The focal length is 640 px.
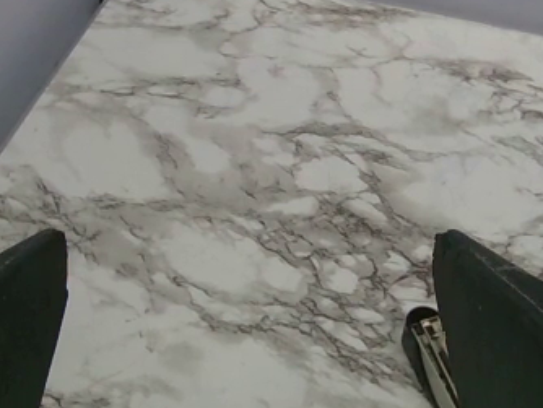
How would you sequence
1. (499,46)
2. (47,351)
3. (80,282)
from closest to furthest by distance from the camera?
(47,351) < (80,282) < (499,46)

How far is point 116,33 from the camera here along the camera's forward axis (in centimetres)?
61.8

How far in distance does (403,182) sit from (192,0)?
303 mm

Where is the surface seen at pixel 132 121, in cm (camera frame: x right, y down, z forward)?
(-12.0, -7.2, 55.0)

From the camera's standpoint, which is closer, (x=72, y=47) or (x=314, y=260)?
(x=314, y=260)

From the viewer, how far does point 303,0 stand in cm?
66.7

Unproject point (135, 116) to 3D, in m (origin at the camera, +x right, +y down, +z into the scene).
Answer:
(-0.118, -0.077, 0.553)

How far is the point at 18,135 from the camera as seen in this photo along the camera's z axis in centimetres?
53.2

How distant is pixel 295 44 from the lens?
0.623m

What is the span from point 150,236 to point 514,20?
0.449 metres

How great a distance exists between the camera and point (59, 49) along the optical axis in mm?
643

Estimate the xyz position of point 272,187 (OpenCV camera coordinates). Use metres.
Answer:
(0.001, -0.014, 0.515)

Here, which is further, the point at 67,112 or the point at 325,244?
the point at 67,112

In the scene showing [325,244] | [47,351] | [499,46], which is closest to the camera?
[47,351]

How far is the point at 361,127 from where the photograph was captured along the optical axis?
0.560 metres

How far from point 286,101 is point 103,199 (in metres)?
0.186

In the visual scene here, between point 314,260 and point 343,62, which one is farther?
point 343,62

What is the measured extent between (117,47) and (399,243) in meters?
0.326

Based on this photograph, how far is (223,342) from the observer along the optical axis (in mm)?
434

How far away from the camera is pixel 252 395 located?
16.26 inches

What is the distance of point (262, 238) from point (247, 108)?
0.139 meters

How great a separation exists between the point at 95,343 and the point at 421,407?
217 millimetres

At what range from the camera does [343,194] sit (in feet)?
1.688
